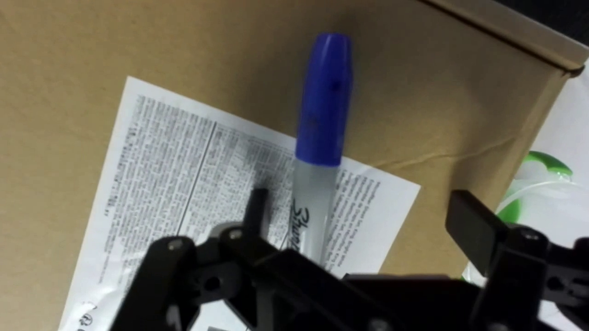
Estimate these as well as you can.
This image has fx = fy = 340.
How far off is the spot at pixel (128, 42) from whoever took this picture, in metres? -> 0.133 metres
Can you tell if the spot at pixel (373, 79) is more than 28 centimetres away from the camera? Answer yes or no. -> No
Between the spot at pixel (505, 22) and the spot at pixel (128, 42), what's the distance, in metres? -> 0.156 metres
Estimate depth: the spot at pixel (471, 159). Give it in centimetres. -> 16.1 centimetres
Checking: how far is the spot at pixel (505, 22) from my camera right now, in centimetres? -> 14.4 centimetres
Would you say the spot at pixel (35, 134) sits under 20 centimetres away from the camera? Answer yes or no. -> Yes
